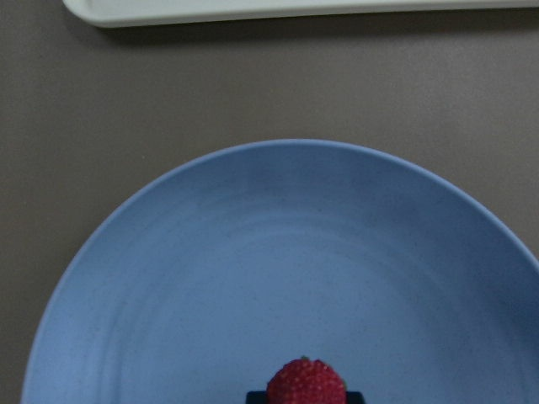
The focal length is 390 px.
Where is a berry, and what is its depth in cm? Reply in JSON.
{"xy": [304, 382], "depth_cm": 11.7}
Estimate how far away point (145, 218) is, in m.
0.18
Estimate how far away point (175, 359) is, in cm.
18.2
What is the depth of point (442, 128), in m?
0.19
